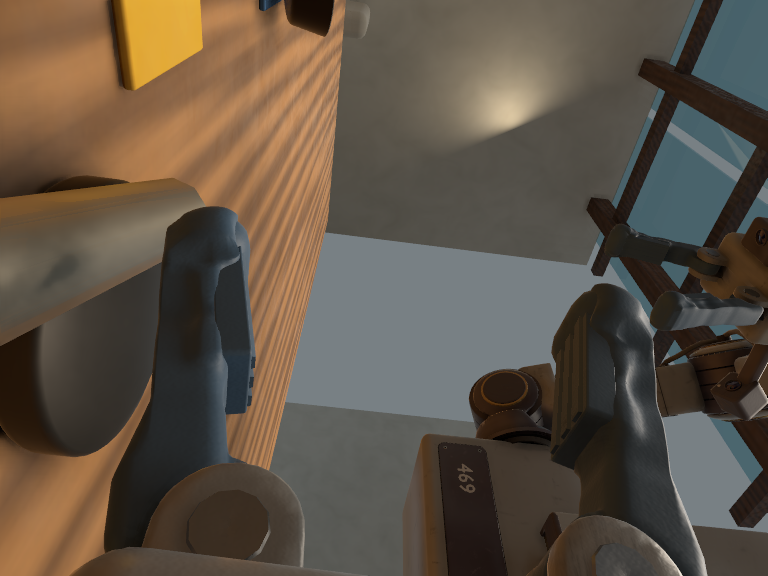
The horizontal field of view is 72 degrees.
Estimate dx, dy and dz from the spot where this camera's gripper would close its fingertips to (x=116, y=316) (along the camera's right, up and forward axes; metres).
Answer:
(-0.107, -0.012, 0.077)

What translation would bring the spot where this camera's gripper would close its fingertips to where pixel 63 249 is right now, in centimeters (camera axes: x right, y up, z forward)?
(-6.7, 0.6, -2.2)

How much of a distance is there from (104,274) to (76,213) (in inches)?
0.57

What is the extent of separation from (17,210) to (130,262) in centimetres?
3.4

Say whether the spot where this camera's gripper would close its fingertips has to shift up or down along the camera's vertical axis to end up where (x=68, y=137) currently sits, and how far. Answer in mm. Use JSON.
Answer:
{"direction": "up", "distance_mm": 55}

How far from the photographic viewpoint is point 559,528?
1.514 ft

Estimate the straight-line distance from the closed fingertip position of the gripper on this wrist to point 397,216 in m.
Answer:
5.335

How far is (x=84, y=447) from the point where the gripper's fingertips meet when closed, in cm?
15.1

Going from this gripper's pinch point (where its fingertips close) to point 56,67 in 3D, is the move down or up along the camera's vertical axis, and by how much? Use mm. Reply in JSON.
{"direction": "up", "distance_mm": 76}

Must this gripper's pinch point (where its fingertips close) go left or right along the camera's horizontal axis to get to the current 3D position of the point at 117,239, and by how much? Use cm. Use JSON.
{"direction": "left", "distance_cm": 6.7}

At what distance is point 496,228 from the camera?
5.462m

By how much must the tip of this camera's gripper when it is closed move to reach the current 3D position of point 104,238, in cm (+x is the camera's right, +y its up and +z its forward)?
(-6.8, 1.0, -0.7)

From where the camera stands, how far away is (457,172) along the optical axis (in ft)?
16.829

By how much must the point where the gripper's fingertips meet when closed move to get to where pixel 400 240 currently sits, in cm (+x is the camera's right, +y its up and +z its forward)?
(16.8, 49.9, 543.9)

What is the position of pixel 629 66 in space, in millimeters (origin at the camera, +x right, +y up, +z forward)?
(2120, 1913, 4563)

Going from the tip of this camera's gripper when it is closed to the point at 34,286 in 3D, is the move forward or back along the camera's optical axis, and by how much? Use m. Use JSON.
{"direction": "back", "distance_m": 0.031}

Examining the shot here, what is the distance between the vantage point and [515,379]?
0.661 m

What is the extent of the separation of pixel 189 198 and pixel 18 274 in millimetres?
94

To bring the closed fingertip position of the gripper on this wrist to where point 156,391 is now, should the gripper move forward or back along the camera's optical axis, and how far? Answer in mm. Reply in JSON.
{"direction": "back", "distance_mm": 46}

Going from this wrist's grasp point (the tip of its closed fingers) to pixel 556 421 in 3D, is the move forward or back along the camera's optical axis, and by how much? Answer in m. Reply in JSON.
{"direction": "back", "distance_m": 0.019}
